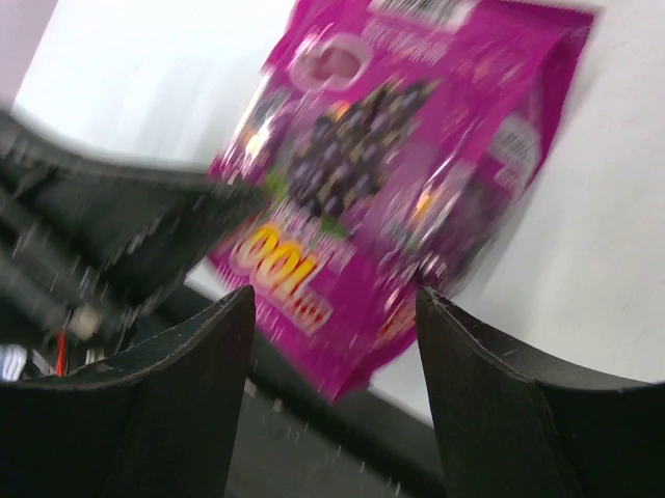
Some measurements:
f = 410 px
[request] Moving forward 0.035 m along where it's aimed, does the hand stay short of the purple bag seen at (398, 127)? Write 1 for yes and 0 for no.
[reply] 1
